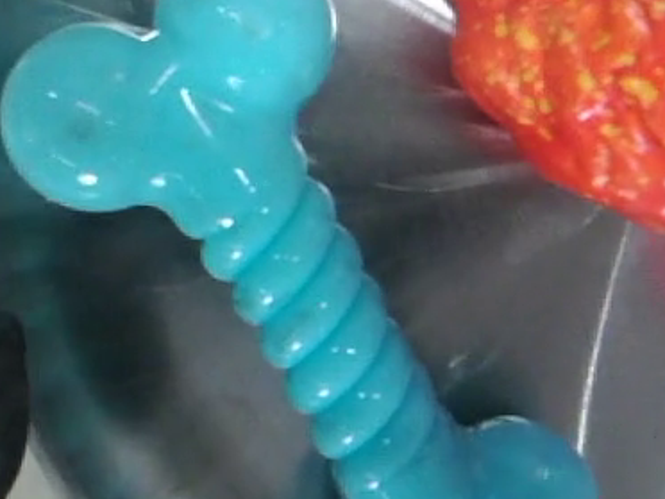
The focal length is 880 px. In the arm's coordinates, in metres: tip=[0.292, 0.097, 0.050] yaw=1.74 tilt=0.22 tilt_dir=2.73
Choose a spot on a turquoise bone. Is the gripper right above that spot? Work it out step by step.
Turquoise bone: at (308, 290)
Where the gripper would land: (321, 332)
Error right in the image ≈ -0.002 m
Error up in the image ≈ 0.007 m
Image right, in the arm's axes = (cos(yaw), sin(yaw)) = (cos(1.74), sin(1.74)) = (-0.168, 0.986)
Image up, in the arm's axes = (-sin(yaw), cos(yaw)) = (-0.986, -0.168)
Move = error right × image right + error up × image up = -0.002 × (-0.168, 0.986) + 0.007 × (-0.986, -0.168) = (-0.007, -0.003) m
Goal = tip + move = (0.292, 0.097) + (-0.007, -0.003) = (0.285, 0.094) m
Length of the move = √((-0.007)² + (-0.003)²) = 0.008 m
Lined up (within 0.02 m)? 0.008 < 0.02, so yes
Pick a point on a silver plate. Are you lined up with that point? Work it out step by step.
Silver plate: at (538, 299)
Where the gripper would land: (321, 332)
Error right in the image ≈ 0.048 m
Error up in the image ≈ -0.002 m
Image right, in the arm's axes = (cos(yaw), sin(yaw)) = (cos(1.74), sin(1.74)) = (-0.168, 0.986)
Image up, in the arm's axes = (-sin(yaw), cos(yaw)) = (-0.986, -0.168)
Move = error right × image right + error up × image up = 0.048 × (-0.168, 0.986) + (-0.002) × (-0.986, -0.168) = (-0.006, 0.048) m
Goal = tip + move = (0.292, 0.097) + (-0.006, 0.048) = (0.286, 0.145) m
Length of the move = √((-0.006)² + 0.048²) = 0.048 m
Lined up (within 0.02 m)? 0.048 ≥ 0.02, so no
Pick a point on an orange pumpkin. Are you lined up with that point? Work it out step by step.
Orange pumpkin: at (664, 15)
Where the gripper would land: (321, 332)
Error right in the image ≈ 0.044 m
Error up in the image ≈ 0.055 m
Image right, in the arm's axes = (cos(yaw), sin(yaw)) = (cos(1.74), sin(1.74)) = (-0.168, 0.986)
Image up, in the arm's axes = (-sin(yaw), cos(yaw)) = (-0.986, -0.168)
Move = error right × image right + error up × image up = 0.044 × (-0.168, 0.986) + 0.055 × (-0.986, -0.168) = (-0.062, 0.034) m
Goal = tip + move = (0.292, 0.097) + (-0.062, 0.034) = (0.230, 0.131) m
Length of the move = √((-0.062)² + 0.034²) = 0.071 m
Lined up (within 0.02 m)? 0.071 ≥ 0.02, so no
